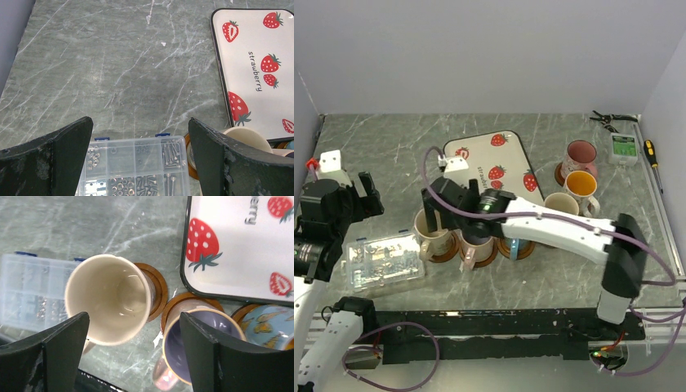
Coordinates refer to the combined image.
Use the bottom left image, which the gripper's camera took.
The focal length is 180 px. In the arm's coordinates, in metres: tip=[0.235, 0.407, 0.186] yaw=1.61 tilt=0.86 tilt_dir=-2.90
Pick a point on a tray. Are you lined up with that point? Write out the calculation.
Tray: pixel (246, 249)
Spot straight below the gripper: (142, 310)
Gap right in the image ~ 0.140 m
Gap up in the image ~ 0.086 m
Image right, in the arm's axes = (cos(yaw), sin(yaw)) = (cos(1.61), sin(1.61)) = (-0.039, 0.999)
Image up, in the arm's axes = (-sin(yaw), cos(yaw)) = (-0.999, -0.039)
Move = gap right * image right + gap up * image up = 0.140 * (-0.039, 0.999) + 0.086 * (-0.999, -0.039) = (-0.091, 0.137) m
Target = tip + move = (0.235, 0.407) + (-0.091, 0.137) = (0.144, 0.544) m
Distance to move = sqrt((-0.091)**2 + 0.137**2) = 0.164 m
Lined up (within 0.02 m)? 0.164 >= 0.02, so no
